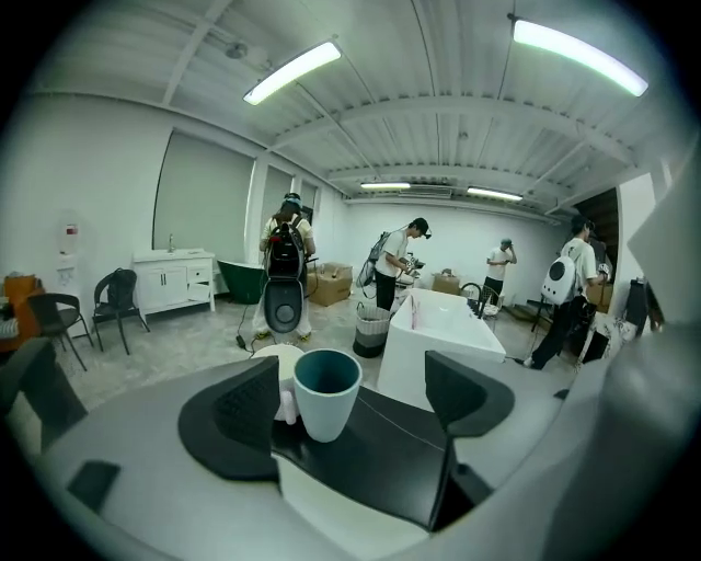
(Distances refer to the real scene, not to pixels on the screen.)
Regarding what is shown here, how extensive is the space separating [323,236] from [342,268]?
1.95 m

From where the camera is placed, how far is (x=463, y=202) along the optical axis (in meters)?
3.57

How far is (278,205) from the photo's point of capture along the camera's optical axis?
3210 mm

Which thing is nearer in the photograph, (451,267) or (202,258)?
(202,258)

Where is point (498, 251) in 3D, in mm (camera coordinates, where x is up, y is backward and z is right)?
(508, -2553, 2805)

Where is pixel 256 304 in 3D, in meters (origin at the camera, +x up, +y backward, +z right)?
(-0.419, -2.409, -1.531)

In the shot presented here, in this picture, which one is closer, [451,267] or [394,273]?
[394,273]

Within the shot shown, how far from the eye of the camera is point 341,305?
9.584ft

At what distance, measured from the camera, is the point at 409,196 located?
414.9cm

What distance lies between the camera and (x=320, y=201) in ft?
13.79

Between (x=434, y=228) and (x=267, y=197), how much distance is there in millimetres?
4210

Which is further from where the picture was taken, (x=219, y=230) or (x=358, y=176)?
(x=358, y=176)

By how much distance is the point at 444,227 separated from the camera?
162.94 inches

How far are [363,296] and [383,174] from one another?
8.980 ft

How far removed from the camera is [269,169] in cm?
278.2

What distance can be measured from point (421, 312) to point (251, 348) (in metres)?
1.99

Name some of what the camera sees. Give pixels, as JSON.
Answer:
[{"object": "teal-lined mug", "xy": [325, 395]}]

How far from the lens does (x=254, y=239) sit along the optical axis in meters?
2.79
